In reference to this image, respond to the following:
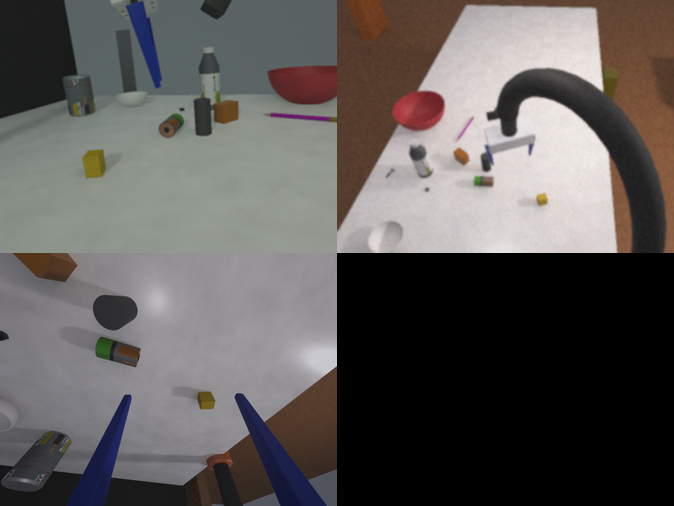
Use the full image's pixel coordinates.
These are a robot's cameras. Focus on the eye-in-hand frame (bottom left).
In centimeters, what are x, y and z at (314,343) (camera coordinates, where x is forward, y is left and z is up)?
(21.5, -25.9, 6.4)

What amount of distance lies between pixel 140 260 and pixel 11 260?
0.156 meters

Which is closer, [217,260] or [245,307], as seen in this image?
[217,260]

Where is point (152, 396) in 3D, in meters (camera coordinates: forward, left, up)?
(0.274, 0.036, -0.039)

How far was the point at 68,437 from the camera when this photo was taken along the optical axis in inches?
13.56

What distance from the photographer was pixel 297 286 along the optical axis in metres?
0.169

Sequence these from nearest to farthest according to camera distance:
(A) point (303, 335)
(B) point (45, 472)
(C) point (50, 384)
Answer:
(A) point (303, 335) < (C) point (50, 384) < (B) point (45, 472)

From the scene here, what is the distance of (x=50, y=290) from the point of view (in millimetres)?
165

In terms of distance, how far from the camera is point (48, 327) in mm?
190

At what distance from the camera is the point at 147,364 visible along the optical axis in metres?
0.230

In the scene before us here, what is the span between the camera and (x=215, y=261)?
153 mm

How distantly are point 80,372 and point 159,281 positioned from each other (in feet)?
0.695

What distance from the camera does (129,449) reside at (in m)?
0.398

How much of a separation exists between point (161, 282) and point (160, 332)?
2.50 inches

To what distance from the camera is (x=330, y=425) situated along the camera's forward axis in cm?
169.3

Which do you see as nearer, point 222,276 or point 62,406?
point 222,276

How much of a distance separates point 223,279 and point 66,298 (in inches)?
8.57
